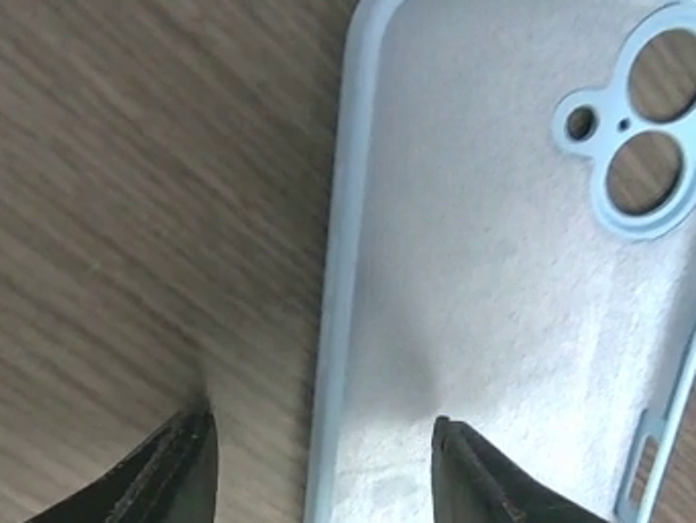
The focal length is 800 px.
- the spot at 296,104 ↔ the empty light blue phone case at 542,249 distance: 0.053 m.
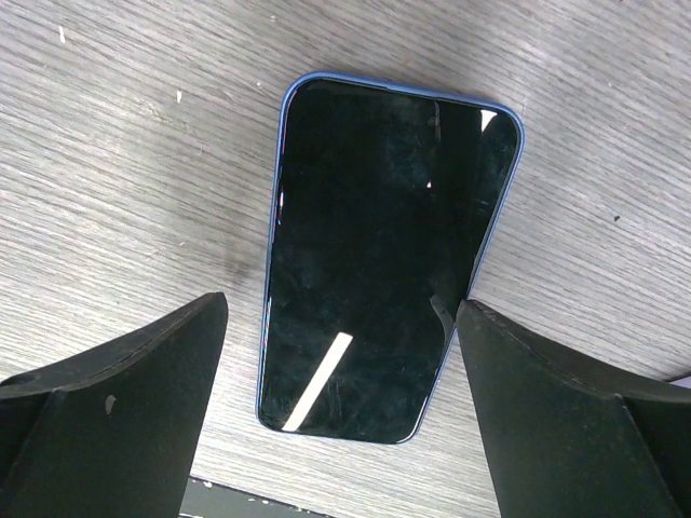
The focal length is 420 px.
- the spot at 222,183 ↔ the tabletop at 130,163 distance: 0.030 m.
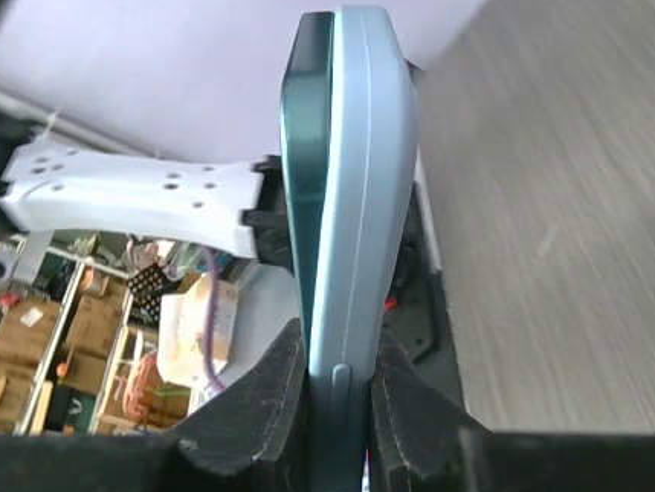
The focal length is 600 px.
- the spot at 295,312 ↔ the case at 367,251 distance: 0.626 m.
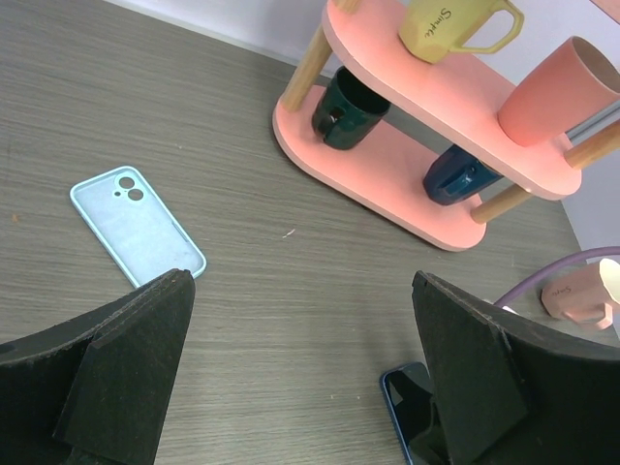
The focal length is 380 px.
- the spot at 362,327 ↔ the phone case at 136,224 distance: 0.292 m.
